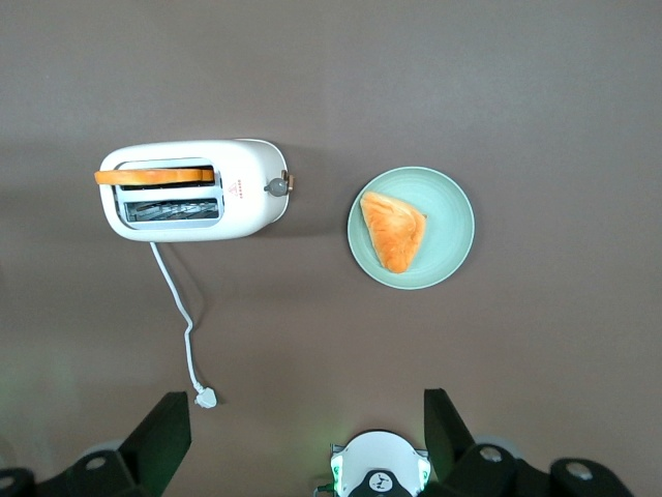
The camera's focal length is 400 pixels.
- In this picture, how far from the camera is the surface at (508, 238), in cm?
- 64.6 centimetres
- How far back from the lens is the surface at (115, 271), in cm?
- 72.7 centimetres
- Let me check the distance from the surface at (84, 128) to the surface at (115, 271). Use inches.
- 10.0 inches
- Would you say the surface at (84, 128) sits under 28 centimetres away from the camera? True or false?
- false
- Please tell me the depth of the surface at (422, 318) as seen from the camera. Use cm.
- 69.1 centimetres
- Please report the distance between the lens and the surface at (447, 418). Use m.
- 0.114 metres
